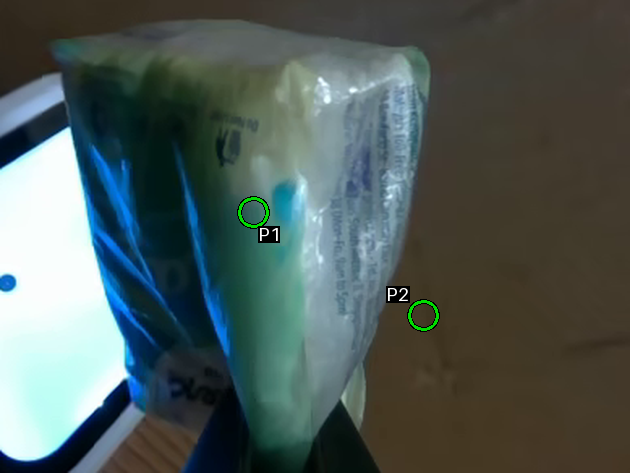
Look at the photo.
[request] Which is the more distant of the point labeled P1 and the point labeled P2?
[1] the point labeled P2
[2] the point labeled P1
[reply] [1]
